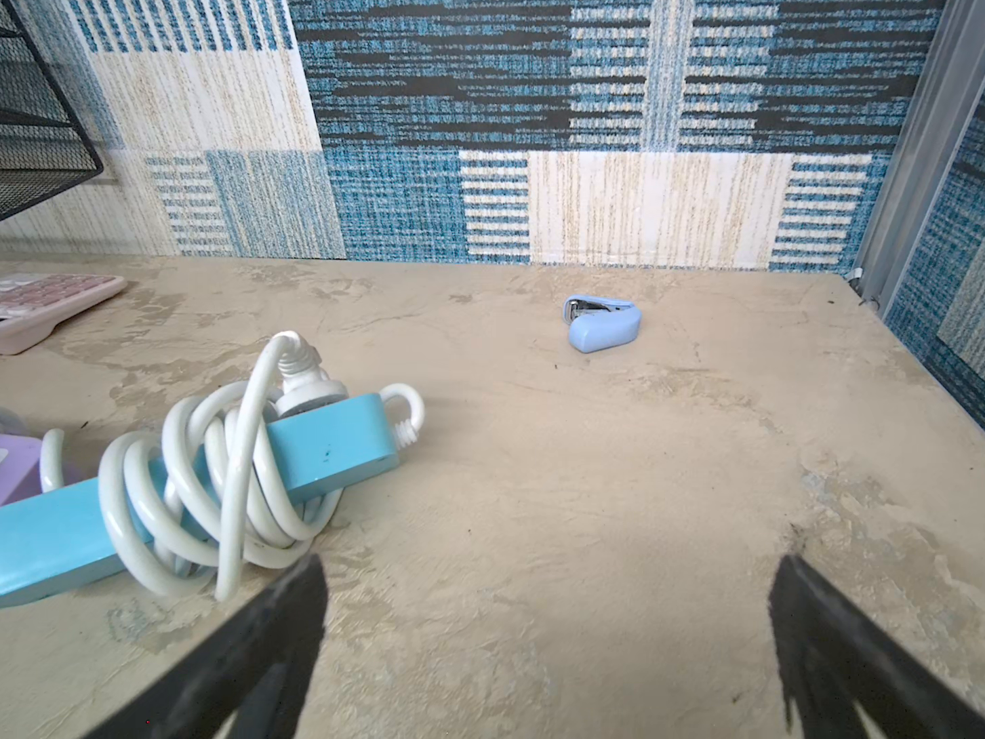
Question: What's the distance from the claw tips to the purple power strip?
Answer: It's 28.4 centimetres.

